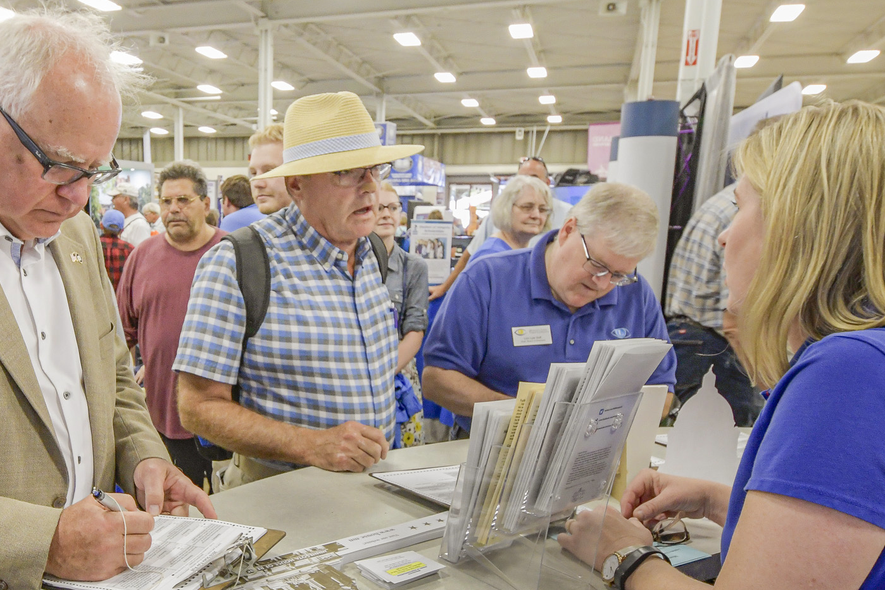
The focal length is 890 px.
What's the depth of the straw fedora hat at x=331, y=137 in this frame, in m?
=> 1.596 metres
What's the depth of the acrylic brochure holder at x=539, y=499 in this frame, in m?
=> 1.133 metres
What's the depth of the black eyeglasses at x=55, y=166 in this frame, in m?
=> 1.078 metres
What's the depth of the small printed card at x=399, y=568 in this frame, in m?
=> 1.126 metres
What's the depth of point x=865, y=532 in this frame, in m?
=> 0.860 metres
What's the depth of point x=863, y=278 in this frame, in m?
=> 0.950 metres
